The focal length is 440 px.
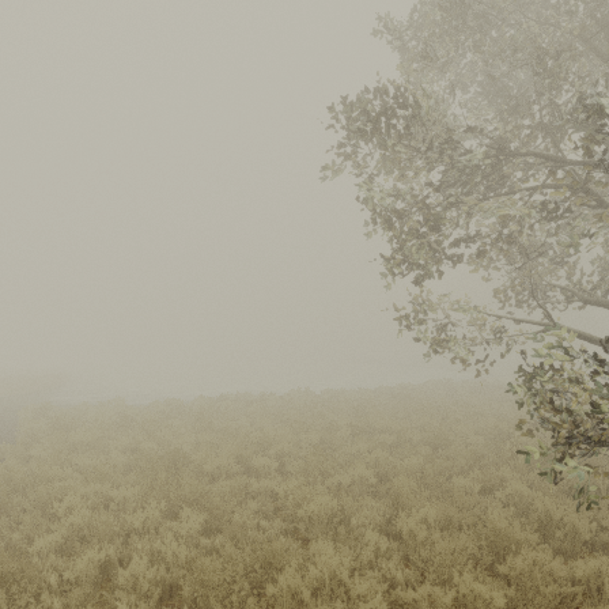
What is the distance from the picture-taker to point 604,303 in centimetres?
863

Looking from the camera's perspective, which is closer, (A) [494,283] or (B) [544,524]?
(B) [544,524]

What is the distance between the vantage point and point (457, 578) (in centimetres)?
425

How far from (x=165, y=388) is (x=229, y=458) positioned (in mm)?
22333

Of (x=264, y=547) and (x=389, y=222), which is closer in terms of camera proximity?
(x=264, y=547)

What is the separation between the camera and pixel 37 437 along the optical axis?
10678 millimetres

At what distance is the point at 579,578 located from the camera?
4.58 m

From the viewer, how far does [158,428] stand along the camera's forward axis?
38.1 ft

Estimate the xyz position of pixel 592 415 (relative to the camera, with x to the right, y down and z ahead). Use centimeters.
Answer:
(349, 140, 558)

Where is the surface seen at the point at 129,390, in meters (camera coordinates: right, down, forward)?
(-11.35, 5.67, 26.75)

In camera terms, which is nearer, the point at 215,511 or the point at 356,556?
the point at 356,556

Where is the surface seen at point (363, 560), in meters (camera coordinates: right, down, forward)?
(0.63, 2.81, 4.58)

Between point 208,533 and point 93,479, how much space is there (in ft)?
9.76

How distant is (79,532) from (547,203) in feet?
29.0

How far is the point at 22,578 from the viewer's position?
3900mm

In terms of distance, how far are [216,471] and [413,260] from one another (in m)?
5.50

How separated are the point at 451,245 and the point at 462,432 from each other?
6709 mm

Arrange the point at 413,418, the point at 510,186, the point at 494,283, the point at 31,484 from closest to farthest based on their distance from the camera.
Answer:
the point at 31,484, the point at 510,186, the point at 413,418, the point at 494,283

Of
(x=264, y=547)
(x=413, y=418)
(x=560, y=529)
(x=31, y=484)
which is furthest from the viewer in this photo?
(x=413, y=418)

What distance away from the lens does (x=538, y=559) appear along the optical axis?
192 inches

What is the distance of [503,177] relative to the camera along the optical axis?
8.62 m

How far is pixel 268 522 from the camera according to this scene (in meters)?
6.51

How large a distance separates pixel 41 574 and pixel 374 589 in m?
3.60
